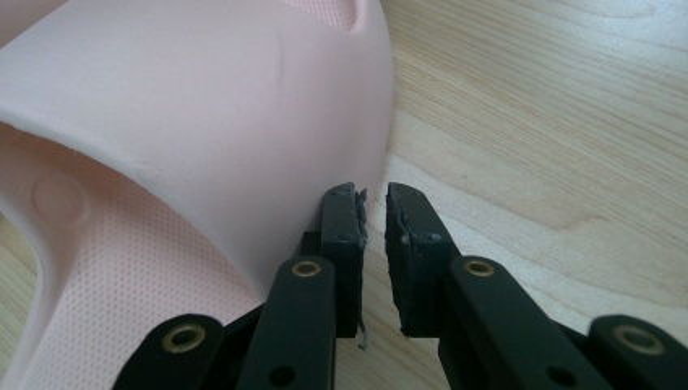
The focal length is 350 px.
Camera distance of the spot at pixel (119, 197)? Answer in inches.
5.1 inches

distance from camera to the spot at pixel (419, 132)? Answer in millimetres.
146 millimetres

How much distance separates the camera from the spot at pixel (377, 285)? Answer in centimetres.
13.1 centimetres

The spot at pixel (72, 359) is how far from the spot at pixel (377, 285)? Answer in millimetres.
104 millimetres

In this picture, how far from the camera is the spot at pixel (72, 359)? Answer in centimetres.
11.4 centimetres

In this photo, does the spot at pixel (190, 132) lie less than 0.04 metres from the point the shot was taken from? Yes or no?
No

